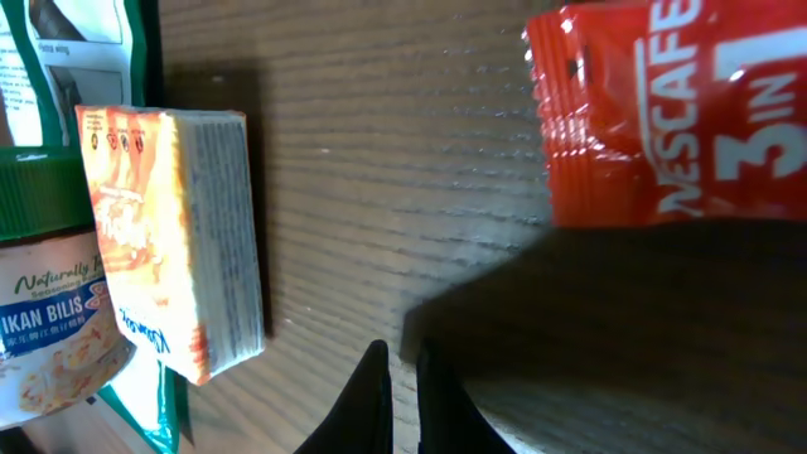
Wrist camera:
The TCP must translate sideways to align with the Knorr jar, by 109 mm left.
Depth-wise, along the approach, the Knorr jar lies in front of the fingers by 30 mm.
